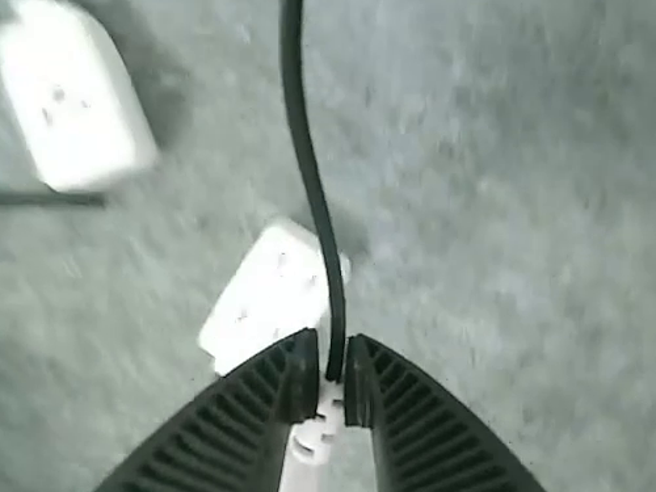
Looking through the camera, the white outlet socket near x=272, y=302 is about 200 millimeters away.
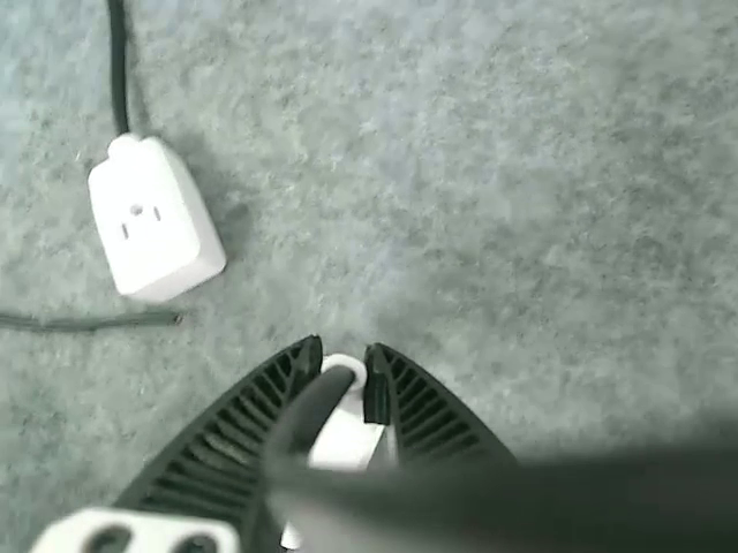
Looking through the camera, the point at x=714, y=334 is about 150 millimeters away.
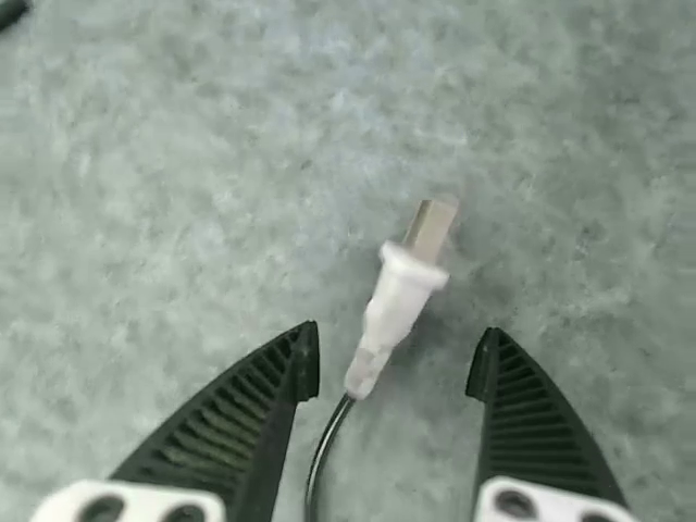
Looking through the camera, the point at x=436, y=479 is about 139 millimeters away.
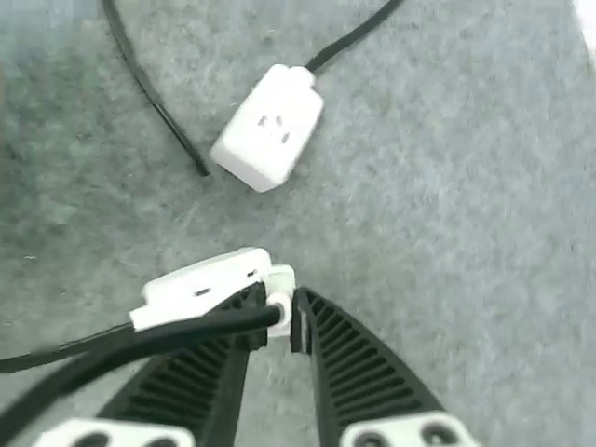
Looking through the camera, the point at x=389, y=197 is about 246 millimeters away.
